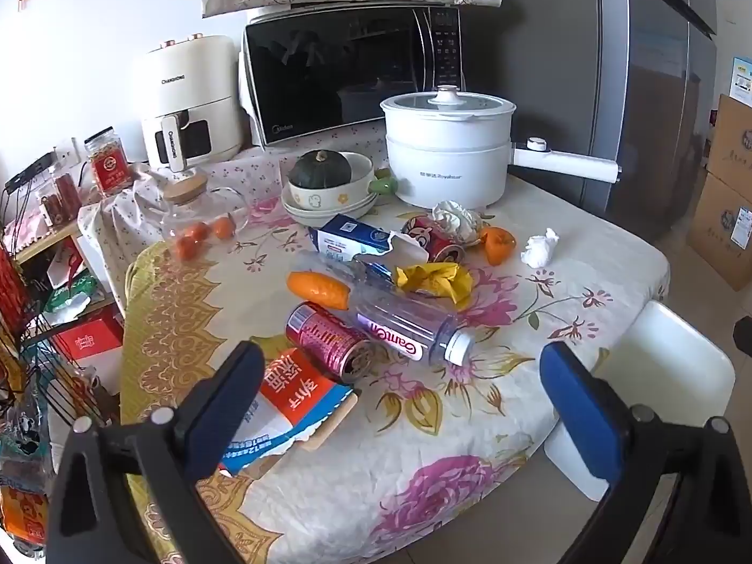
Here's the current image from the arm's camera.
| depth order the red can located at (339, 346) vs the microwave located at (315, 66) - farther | microwave |
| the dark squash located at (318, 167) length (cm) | 10.0 |
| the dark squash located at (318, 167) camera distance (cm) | 50.1 |
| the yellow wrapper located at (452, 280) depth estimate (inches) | 13.7 |
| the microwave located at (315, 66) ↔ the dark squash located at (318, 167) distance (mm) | 215 |
